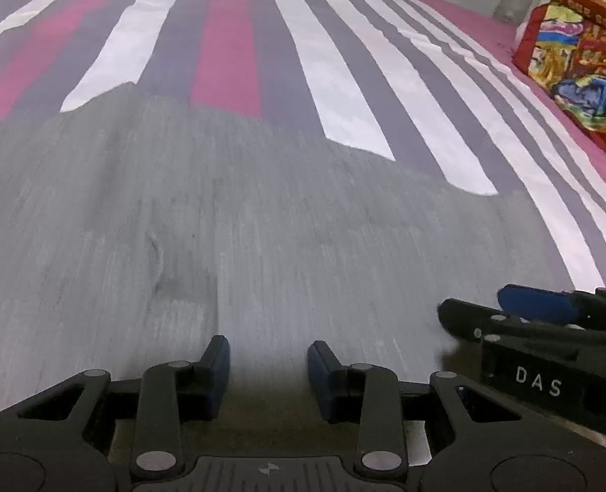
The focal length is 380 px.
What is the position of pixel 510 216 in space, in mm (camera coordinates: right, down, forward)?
(175, -25, 288)

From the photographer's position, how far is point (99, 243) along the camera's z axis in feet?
0.554

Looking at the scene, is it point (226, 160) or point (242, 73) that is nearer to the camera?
point (226, 160)

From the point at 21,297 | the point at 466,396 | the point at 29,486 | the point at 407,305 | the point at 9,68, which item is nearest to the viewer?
the point at 29,486

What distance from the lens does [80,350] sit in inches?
5.32

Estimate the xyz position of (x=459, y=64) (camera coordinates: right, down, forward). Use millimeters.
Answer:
(256, -290, 529)

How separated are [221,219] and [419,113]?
0.264m

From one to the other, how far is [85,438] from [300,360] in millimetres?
110

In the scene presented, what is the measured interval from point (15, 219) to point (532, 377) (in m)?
0.253

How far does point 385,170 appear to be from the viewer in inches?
10.63

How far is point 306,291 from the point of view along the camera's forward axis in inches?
7.28

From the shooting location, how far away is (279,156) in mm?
242

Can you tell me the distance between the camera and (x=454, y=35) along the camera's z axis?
701 millimetres

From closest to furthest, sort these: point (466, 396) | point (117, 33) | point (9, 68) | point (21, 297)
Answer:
1. point (466, 396)
2. point (21, 297)
3. point (9, 68)
4. point (117, 33)

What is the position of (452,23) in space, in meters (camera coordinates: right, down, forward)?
(0.389, -0.561, 0.801)

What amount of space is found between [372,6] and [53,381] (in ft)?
2.640

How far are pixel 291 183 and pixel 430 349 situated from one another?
124 mm

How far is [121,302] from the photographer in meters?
0.155

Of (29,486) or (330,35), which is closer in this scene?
(29,486)

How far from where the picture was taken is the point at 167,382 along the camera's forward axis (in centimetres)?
8.7

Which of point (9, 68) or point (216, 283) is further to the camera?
point (9, 68)

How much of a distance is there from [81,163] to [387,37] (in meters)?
0.494

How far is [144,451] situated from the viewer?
0.195 ft
